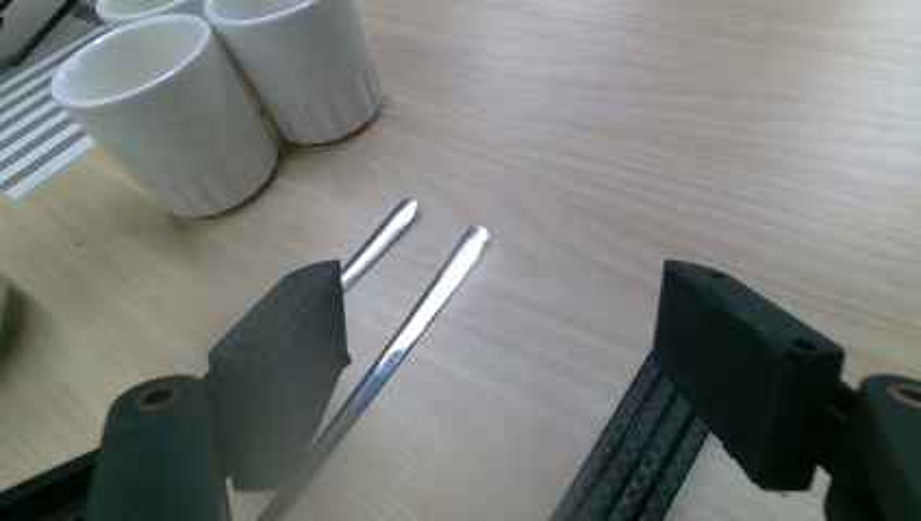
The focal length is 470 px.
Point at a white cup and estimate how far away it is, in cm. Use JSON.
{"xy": [144, 87], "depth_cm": 16.8}
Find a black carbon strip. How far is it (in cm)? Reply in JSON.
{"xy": [628, 480], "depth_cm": 13.0}
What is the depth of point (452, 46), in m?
0.28
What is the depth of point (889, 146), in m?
0.18
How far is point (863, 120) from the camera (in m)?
0.19
